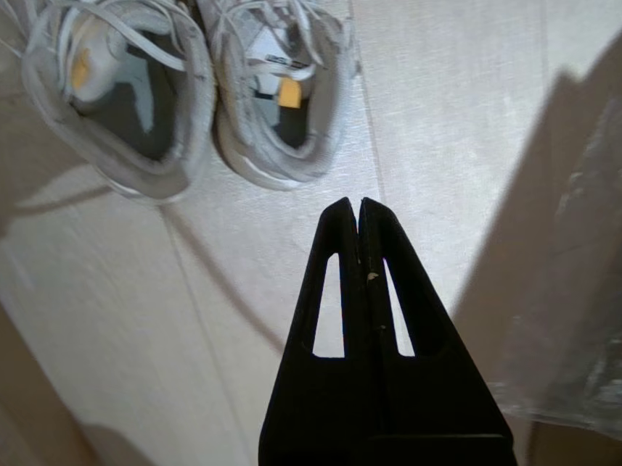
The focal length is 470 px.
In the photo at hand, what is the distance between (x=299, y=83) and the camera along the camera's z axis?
0.31 m

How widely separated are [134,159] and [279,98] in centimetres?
10.0

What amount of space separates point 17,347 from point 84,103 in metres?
0.23

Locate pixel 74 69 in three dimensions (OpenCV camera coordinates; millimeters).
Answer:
(-127, -88, 252)

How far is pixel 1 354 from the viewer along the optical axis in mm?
361

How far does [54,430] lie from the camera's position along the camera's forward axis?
0.40 meters

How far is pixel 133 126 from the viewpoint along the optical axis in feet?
0.94

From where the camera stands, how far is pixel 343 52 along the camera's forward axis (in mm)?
290

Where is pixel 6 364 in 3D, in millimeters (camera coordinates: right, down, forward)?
(-235, 101, 363)

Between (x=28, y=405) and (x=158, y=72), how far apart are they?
285 mm

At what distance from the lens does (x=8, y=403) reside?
0.35m

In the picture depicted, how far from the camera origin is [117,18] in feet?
0.81

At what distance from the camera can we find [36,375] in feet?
1.31

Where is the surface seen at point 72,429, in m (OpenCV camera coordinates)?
(-0.218, 0.180, 0.431)

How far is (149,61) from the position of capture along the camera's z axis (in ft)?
0.88

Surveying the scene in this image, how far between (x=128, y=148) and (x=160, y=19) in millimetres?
81
